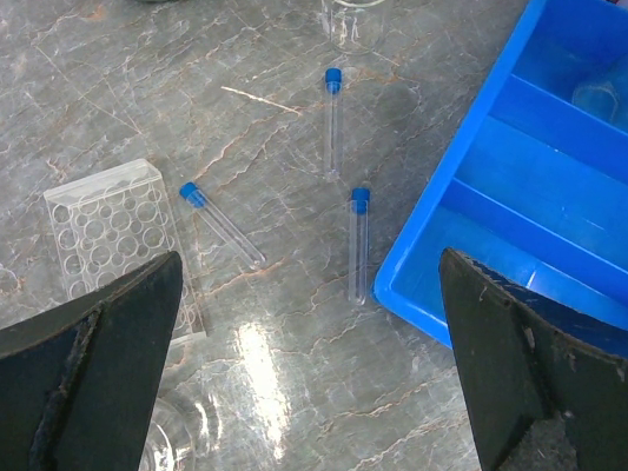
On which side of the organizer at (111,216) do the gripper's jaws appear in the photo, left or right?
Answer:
right
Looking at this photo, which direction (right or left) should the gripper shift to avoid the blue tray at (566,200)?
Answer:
left
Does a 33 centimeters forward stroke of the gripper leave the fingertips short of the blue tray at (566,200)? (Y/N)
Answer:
N
